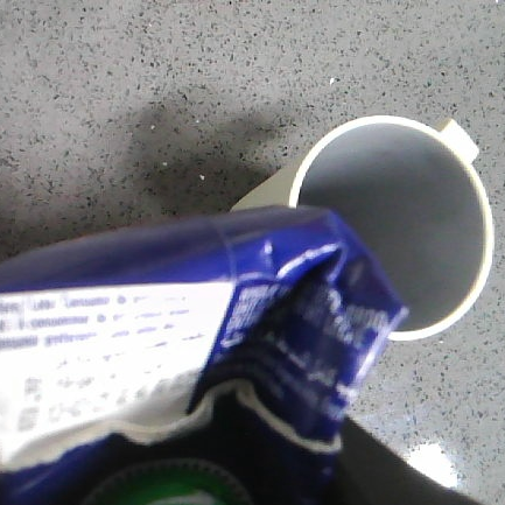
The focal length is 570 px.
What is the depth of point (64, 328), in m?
0.062
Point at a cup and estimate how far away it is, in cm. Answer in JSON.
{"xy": [398, 177], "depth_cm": 24.1}
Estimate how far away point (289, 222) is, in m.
0.075
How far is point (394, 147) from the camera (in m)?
0.233
